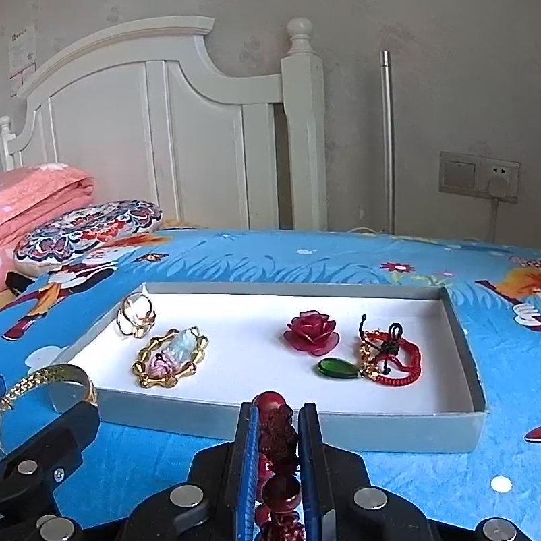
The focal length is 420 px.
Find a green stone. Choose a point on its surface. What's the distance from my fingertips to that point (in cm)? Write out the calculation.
Where the fingertips would meet: pixel (281, 430), depth ~ 12.9 cm
Green stone: pixel (332, 367), depth ~ 29.7 cm
Forward = object depth - fingertip depth = 29.7 - 12.9 = 16.8 cm
Right of the fingertips ~ 3.9 cm
Down from the fingertips ~ 0.1 cm
Distance = sqrt(forward**2 + right**2 + down**2) = sqrt(16.8**2 + 3.9**2 + 0.1**2) = 17.2 cm
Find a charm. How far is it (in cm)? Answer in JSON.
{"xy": [167, 358], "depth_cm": 30.7}
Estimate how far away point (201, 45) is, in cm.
91.1
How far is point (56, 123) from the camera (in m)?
1.286
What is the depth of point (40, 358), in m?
0.348
